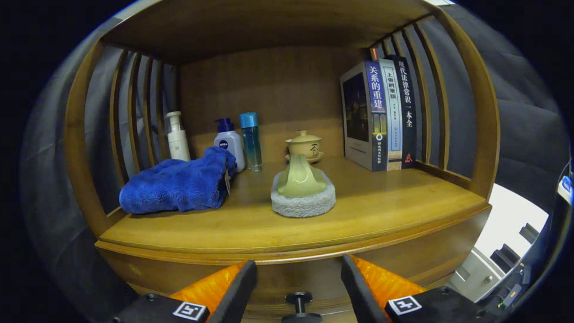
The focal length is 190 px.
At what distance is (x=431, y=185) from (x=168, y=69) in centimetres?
63.2

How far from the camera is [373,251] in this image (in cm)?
13.4

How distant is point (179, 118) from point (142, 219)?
11.00 inches

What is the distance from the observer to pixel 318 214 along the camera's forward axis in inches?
7.44

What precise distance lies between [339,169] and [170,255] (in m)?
0.322

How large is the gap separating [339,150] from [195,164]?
355 millimetres

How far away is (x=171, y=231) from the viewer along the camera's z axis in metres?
0.177

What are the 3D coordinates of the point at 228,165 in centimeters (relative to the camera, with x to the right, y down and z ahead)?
(-9.9, 0.5, 31.4)

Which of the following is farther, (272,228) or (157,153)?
(157,153)

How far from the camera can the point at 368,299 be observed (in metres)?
0.065

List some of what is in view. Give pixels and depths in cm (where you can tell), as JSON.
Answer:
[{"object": "lidded cup", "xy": [304, 145], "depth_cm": 39.6}, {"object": "blue towel", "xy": [177, 185], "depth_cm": 20.8}, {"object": "countertop", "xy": [384, 213], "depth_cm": 17.4}, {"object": "drawer knob", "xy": [299, 308]}]

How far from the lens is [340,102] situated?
46.5cm

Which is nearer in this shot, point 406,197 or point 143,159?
point 406,197

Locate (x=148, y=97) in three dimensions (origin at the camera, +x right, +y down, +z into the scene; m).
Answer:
(-0.286, -0.166, 0.296)

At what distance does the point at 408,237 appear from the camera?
0.134 metres

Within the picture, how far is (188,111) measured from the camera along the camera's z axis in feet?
1.501

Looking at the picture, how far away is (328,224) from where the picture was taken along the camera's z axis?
16.9cm

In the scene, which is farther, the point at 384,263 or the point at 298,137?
the point at 298,137
